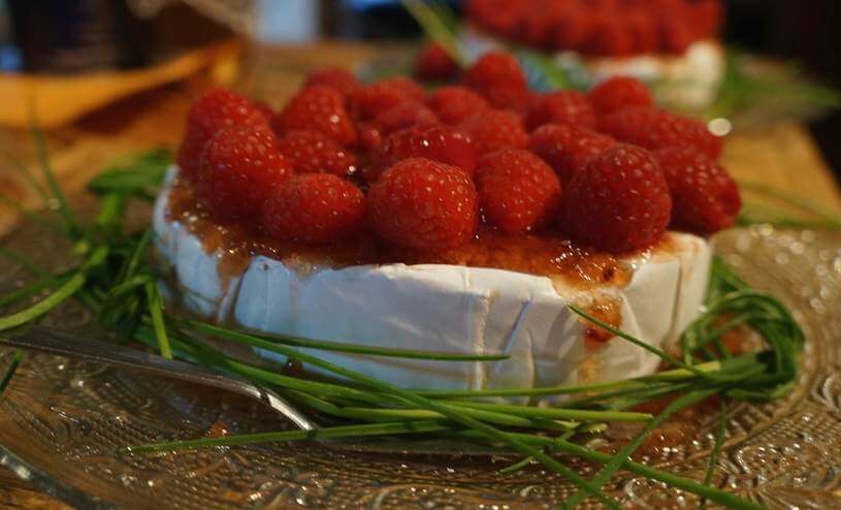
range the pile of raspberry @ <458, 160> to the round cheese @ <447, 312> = 0.032 m
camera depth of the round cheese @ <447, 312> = 0.237 m
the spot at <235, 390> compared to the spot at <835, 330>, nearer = the spot at <235, 390>
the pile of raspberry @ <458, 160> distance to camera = 0.248 m
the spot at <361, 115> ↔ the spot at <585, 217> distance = 0.069 m
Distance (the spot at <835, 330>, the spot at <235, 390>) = 0.138 m
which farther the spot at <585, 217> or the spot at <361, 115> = the spot at <361, 115>
